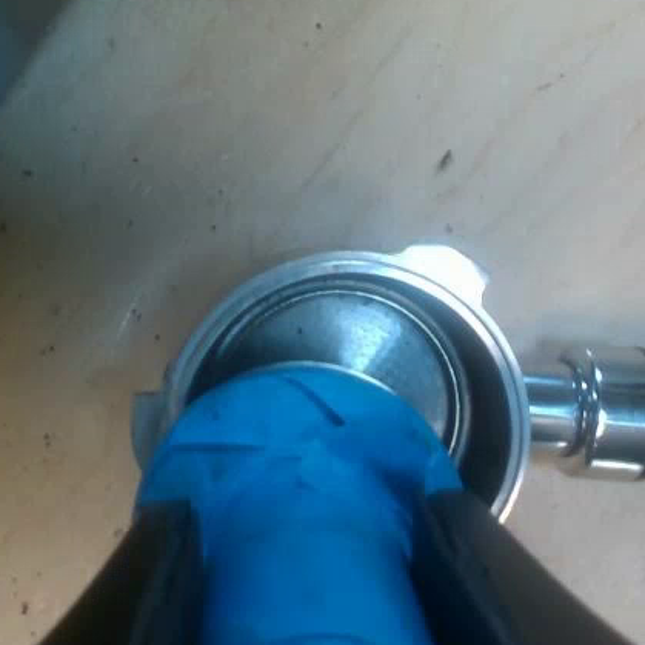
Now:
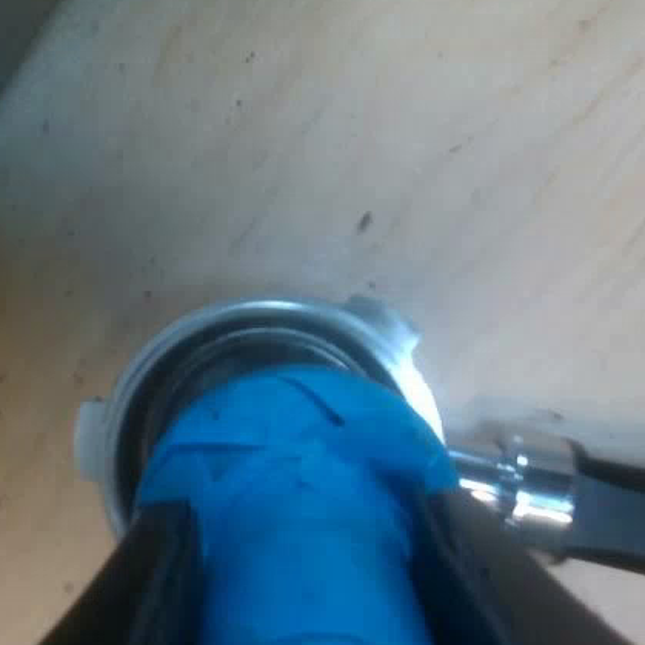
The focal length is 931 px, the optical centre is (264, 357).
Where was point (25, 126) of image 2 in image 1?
[89, 42]
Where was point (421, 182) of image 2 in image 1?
[505, 121]
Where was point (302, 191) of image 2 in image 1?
[380, 125]
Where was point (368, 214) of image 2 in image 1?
[449, 153]
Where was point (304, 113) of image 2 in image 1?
[385, 40]
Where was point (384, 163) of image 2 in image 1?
[467, 99]
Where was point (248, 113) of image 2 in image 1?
[327, 38]
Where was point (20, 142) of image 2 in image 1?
[84, 58]
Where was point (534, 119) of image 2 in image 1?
[628, 59]
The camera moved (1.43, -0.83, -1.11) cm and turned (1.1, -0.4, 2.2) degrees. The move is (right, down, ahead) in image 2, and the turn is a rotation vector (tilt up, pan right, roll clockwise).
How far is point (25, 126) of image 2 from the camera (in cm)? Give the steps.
Match in image 1: (89, 42)
Lens distortion: small
Corrected for the turn = (89, 42) rotated by (-1.1, 0.4, -2.2) degrees = (85, 69)
Disparity in x = 85 − 25 = 60 px
Pixels from centre = 85 − 264 = -179 px
Depth = (focal length × move right − pixels from centre × move ahead) ÷ disparity = (931 × 1.43 − (-179) × (-1.11)) ÷ 60 = (1331.33 − 198.69) ÷ 60 = 1132.64 ÷ 60 = 18.9 cm
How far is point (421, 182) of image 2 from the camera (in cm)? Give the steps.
Match in image 1: (505, 121)
Lens distortion: small
Corrected for the turn = (505, 121) rotated by (-1.1, 0.4, -2.2) degrees = (502, 130)
Disparity in x = 502 − 421 = 81 px
Pixels from centre = 502 − 264 = 238 px
Depth = (focal length × move right − pixels from centre × move ahead) ÷ disparity = (931 × 1.43 − 238 × (-1.11)) ÷ 81 = (1331.33 − (-264.18)) ÷ 81 = 1595.51 ÷ 81 = 19.7 cm
